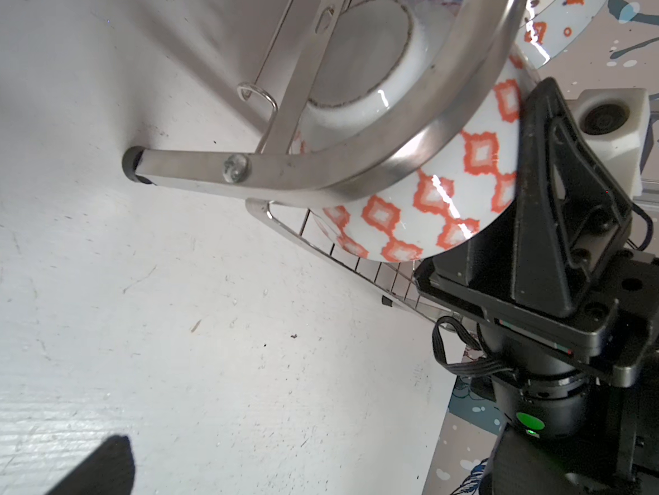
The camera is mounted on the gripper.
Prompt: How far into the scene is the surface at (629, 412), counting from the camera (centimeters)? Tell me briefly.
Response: Roughly 20.1 cm.

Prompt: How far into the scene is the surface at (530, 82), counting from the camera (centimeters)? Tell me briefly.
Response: Roughly 13.6 cm.

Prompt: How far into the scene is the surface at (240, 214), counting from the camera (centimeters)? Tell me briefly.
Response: Roughly 23.3 cm.

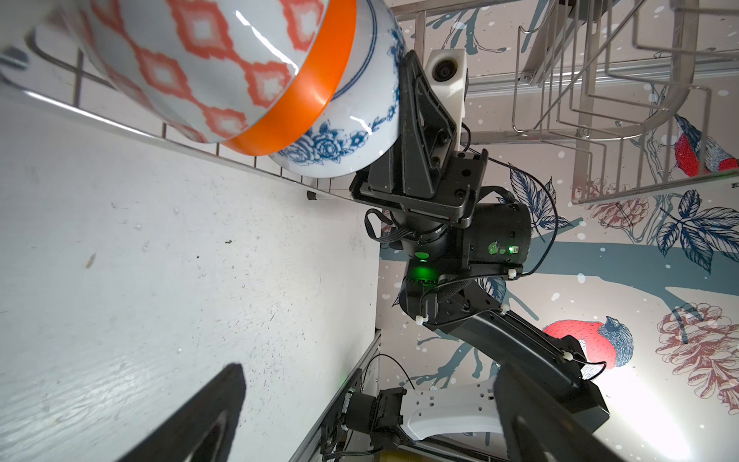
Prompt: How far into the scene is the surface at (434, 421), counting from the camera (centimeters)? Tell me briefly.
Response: Roughly 43.4 cm.

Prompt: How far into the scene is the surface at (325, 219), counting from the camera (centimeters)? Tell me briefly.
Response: Roughly 43.5 cm.

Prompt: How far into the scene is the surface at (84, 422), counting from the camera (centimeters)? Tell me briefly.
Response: Roughly 15.2 cm.

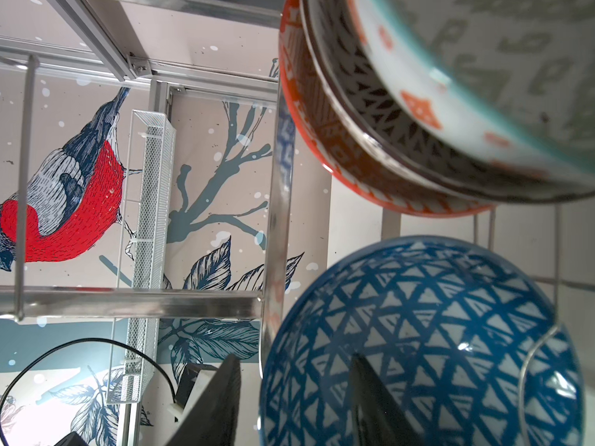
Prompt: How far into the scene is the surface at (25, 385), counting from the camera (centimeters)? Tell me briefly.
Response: Roughly 49.7 cm.

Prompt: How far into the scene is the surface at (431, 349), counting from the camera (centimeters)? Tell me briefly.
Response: Roughly 13.5 cm.

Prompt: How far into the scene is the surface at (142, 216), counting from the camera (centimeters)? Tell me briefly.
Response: Roughly 49.2 cm.

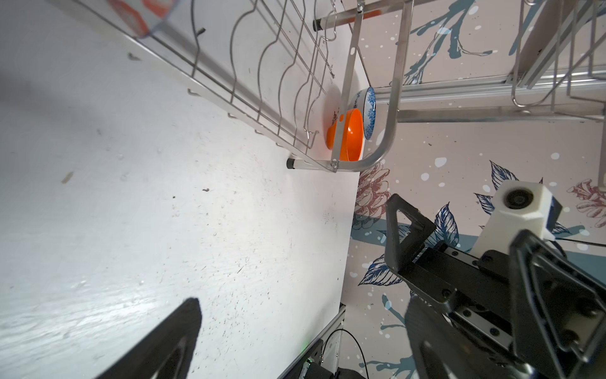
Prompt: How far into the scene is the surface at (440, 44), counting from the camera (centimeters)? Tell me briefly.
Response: Roughly 56.8 cm.

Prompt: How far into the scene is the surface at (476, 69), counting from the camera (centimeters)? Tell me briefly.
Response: Roughly 61.7 cm.

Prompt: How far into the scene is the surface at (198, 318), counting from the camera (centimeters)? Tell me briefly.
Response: Roughly 9.5 cm.

